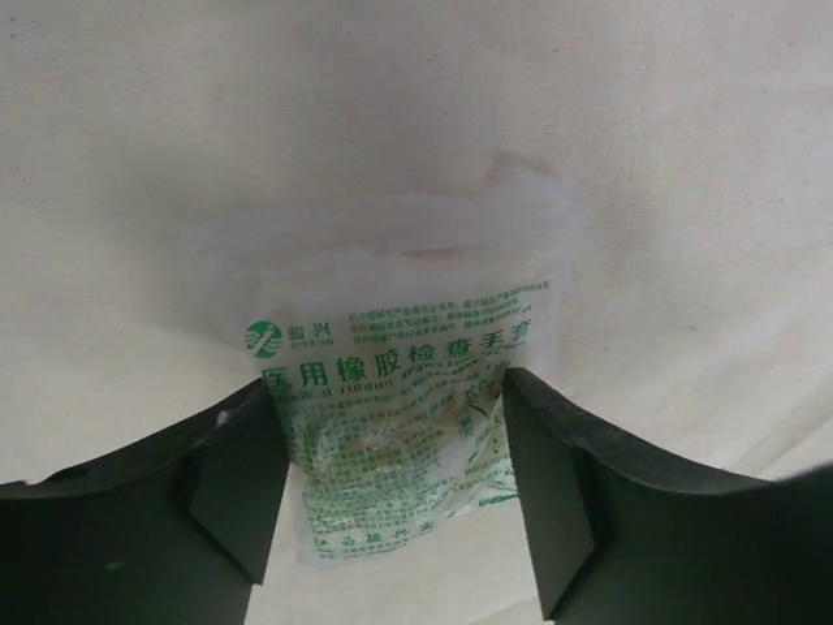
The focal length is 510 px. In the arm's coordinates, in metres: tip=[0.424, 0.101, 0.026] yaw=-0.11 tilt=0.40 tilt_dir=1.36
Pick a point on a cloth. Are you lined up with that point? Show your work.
Cloth: pixel (154, 116)
Going straight down, the gripper lands at: (400, 375)
Offset right in the image ≈ -0.054 m
Offset up in the image ≈ 0.071 m
Image right, in the arm's axes = (cos(yaw), sin(yaw)) = (cos(-0.11), sin(-0.11)) = (0.994, -0.110)
Image up, in the arm's axes = (-sin(yaw), cos(yaw)) = (0.110, 0.994)
Move = offset right × image right + offset up × image up = -0.054 × (0.994, -0.110) + 0.071 × (0.110, 0.994) = (-0.046, 0.077) m
Goal = tip + move = (0.424, 0.101) + (-0.046, 0.077) = (0.378, 0.178) m
Length of the move = √((-0.046)² + 0.077²) = 0.090 m
Lined up (within 0.02 m)? 0.090 ≥ 0.02, so no
